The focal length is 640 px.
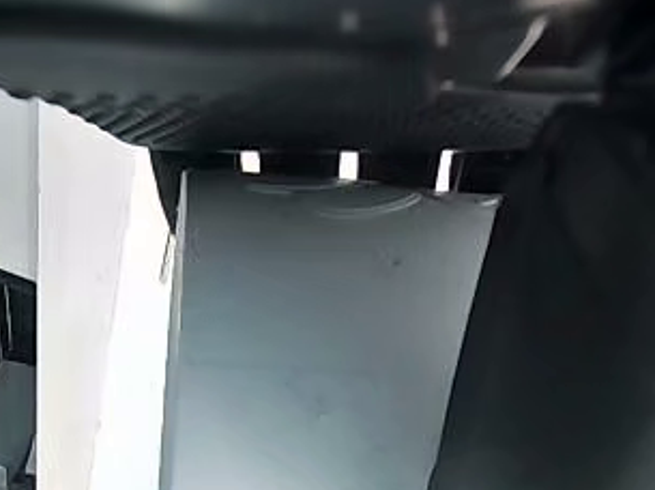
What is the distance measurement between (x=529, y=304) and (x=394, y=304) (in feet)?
0.11

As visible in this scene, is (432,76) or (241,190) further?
(241,190)

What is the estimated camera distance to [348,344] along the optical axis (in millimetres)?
85

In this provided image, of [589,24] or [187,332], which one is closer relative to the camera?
[589,24]

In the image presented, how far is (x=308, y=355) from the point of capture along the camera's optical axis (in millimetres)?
85

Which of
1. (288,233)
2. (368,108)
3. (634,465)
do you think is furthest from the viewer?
(288,233)

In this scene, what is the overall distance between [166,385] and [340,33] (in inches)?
2.14

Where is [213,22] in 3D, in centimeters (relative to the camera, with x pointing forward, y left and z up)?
(5.0, 0.8, 1.6)

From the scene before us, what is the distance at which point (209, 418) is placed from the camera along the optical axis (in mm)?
84

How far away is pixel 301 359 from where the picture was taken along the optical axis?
85 millimetres

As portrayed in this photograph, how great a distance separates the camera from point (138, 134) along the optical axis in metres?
0.09

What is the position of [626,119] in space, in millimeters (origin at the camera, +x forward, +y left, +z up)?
(49, -22, 9)

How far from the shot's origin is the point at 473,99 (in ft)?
0.21

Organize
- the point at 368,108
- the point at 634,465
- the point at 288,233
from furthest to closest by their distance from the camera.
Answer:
the point at 288,233 > the point at 368,108 > the point at 634,465

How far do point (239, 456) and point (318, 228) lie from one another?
33 millimetres

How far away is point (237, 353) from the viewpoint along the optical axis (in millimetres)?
85

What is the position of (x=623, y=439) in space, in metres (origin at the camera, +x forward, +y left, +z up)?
(0.045, -0.021, -0.014)

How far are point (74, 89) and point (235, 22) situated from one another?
0.02m

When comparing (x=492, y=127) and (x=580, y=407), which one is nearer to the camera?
(x=580, y=407)

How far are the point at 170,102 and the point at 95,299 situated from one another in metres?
0.27

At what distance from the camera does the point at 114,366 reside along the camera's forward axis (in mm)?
337

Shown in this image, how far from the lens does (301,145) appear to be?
0.289 feet
